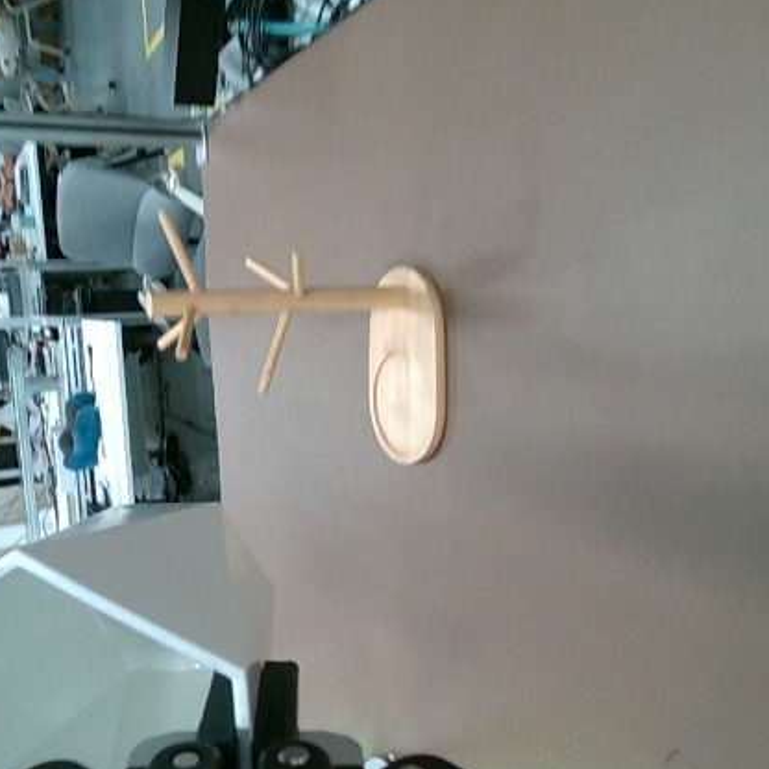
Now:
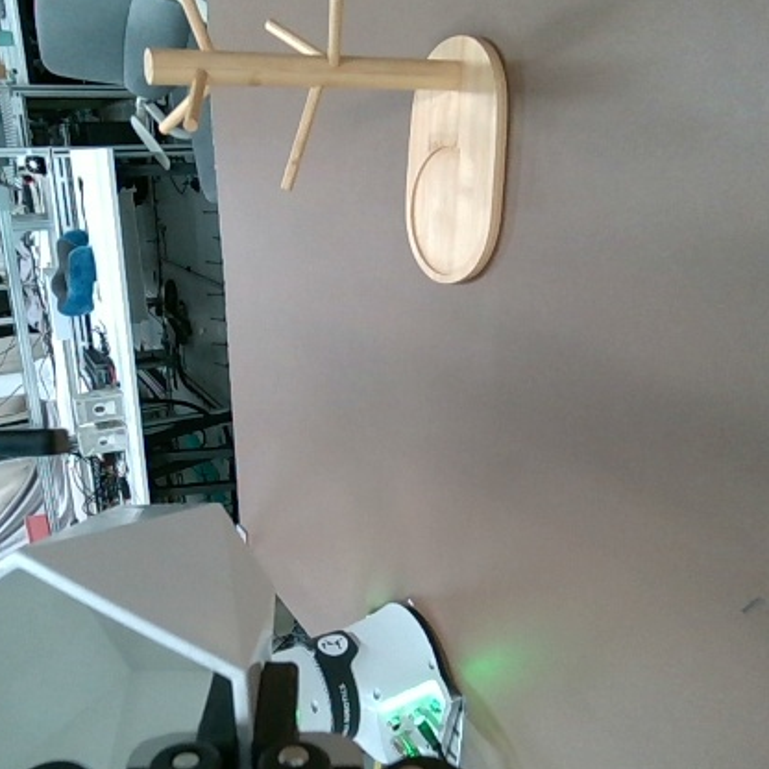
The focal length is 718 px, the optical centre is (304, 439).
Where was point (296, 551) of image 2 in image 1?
hidden
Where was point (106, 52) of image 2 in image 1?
[117, 240]
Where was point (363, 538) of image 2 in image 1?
[346, 693]
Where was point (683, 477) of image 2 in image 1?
[604, 639]
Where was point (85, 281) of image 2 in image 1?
[91, 439]
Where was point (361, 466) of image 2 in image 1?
[342, 623]
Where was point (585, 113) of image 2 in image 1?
[501, 335]
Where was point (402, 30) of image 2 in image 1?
[360, 256]
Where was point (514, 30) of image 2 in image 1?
[445, 267]
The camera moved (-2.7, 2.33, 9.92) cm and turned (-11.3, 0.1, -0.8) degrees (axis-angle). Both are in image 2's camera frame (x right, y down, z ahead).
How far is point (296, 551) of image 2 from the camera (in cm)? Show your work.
Match in image 1: hidden, so can't triangulate
Depth ~ 126.3 cm
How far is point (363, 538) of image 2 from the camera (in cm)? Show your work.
Match in image 1: (346, 693)
Lens distortion: small
With the camera's turn undone = (346, 693) rotated by (11.3, -0.1, 0.8) degrees = (340, 543)
Parallax in x = 340 - 363 = -23 px
Pixels from centre = 340 - 304 = 36 px
Depth = (focal length * move right - pixels from centre * move ahead) / parallax = (718 * (-2.7) - 36 * 9.92) / (-23) = (-1938.6 - 357.12) / (-23) = -2295.72 / (-23) = 99.8 cm
